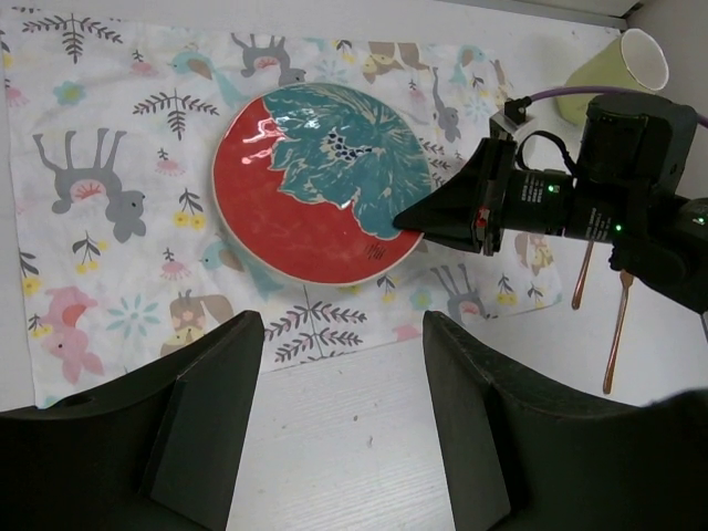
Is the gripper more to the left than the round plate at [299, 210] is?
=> No.
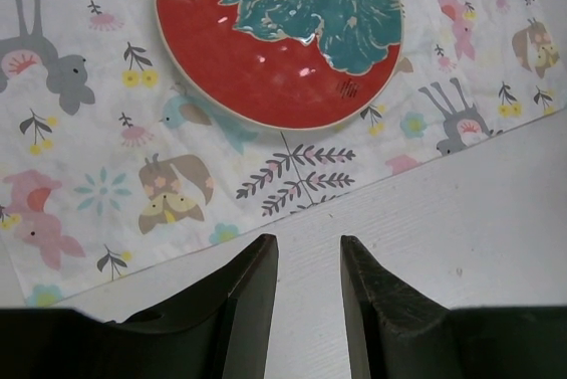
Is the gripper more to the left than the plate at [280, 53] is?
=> No.
